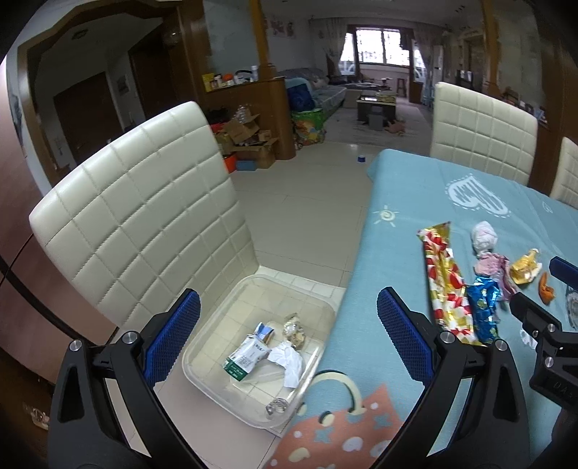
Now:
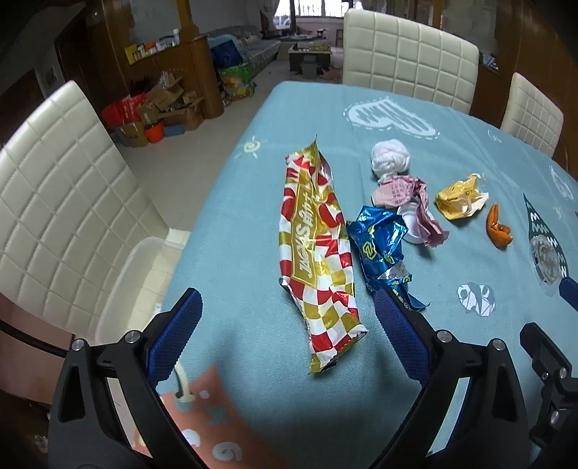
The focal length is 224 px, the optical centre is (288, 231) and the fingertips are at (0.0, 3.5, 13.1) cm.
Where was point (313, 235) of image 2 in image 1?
[445, 293]
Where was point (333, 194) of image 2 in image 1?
[455, 265]
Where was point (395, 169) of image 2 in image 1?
[488, 247]
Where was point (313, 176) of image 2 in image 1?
[442, 250]
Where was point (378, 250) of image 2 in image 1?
[487, 304]
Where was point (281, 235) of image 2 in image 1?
[433, 292]
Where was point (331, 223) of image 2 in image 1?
[457, 286]
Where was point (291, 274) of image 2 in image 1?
[442, 317]
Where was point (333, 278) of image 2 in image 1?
[458, 321]
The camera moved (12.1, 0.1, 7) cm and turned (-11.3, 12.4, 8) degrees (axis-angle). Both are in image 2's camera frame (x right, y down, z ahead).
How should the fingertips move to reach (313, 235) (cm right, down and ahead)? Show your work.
Same point in image 1: (445, 293)
Lens distortion: too large to triangulate
Depth ≈ 18.1 cm
Right of the camera = (x - centre x) · depth / focal length = (313 - 288) · 18.1 / 224 = 2.0 cm
Down from the camera = (y - centre y) · depth / focal length = (235 - 231) · 18.1 / 224 = 0.3 cm
Offset = (right, down, depth) - fingertips = (2.0, 0.3, 18.1) - (0.0, 3.5, 13.1) = (2.0, -3.2, 5.0) cm
Is that point where the fingertips would close? no
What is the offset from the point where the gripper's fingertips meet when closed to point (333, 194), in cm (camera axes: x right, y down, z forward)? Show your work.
Same point in image 1: (455, 265)
Lens distortion: too large to triangulate
Depth ≈ 19.4 cm
Right of the camera = (x - centre x) · depth / focal length = (333 - 288) · 19.4 / 224 = 3.9 cm
Down from the camera = (y - centre y) · depth / focal length = (194 - 231) · 19.4 / 224 = -3.2 cm
Offset = (right, down, depth) - fingertips = (3.9, -3.2, 19.4) - (0.0, 3.5, 13.1) = (3.9, -6.7, 6.3) cm
Is that point where the fingertips would close? no
